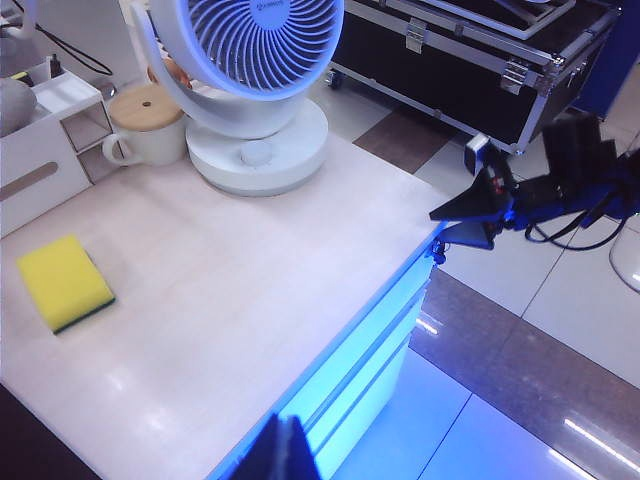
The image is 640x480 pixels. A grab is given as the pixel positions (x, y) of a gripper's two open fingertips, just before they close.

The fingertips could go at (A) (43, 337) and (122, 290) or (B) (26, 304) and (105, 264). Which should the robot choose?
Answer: B

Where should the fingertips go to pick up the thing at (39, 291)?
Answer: [[27, 306], [105, 266]]

